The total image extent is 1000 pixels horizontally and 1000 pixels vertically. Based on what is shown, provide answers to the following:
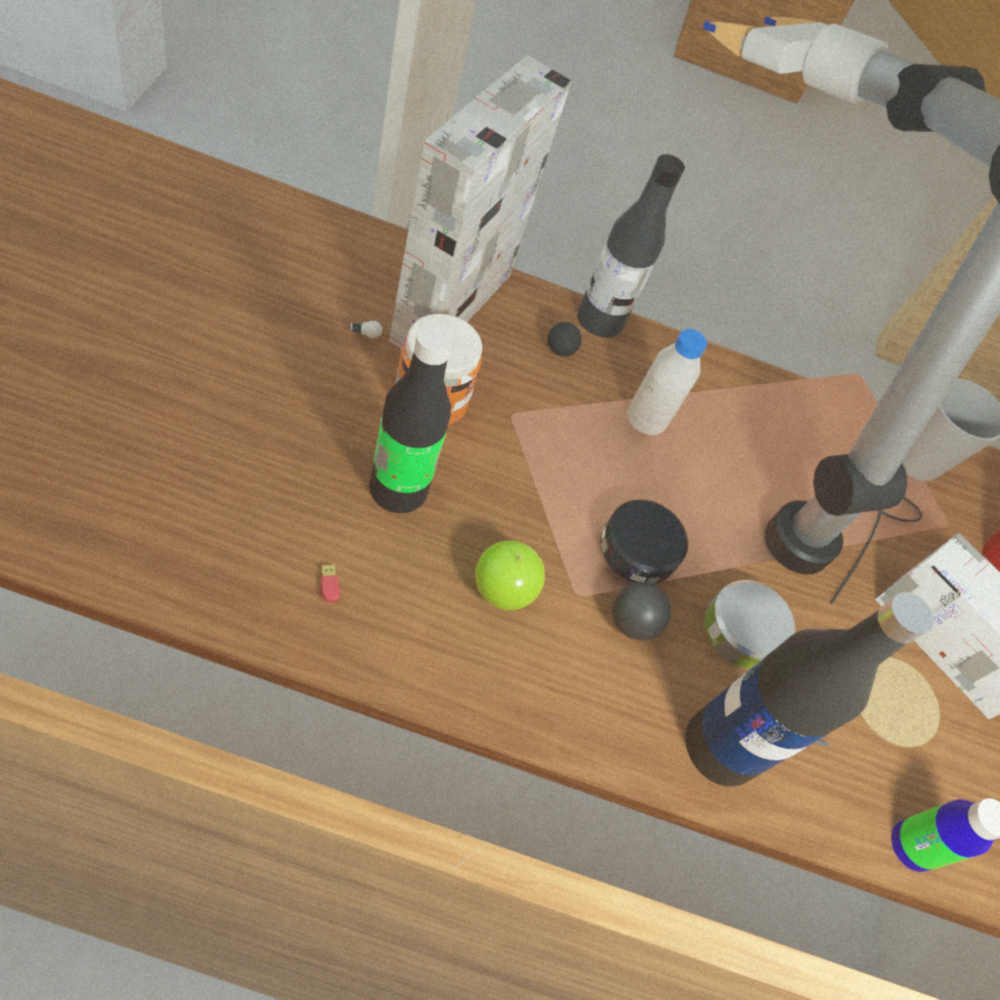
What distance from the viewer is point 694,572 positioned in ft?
3.132

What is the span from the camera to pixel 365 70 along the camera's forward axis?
110.30 inches

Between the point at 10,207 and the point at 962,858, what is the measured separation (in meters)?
1.149

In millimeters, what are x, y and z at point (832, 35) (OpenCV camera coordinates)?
(330, -462, 910)

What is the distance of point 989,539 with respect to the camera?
1056 millimetres

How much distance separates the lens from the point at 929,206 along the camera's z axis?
3.091m

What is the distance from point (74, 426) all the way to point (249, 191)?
0.386 metres

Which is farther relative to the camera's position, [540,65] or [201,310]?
[201,310]

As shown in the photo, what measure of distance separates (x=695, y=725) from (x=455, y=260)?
1.634ft

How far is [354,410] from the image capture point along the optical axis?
3.176ft

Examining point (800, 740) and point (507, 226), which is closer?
point (800, 740)

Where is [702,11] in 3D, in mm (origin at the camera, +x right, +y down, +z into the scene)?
(680, -1641, 3077)

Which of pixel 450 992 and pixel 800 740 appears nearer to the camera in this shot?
pixel 800 740

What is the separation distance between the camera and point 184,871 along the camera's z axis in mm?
675

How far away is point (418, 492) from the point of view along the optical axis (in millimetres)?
890

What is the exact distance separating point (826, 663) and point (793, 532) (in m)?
0.318

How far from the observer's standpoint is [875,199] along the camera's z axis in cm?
304.3

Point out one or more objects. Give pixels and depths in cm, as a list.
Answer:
- ball (564,339): 104.2 cm
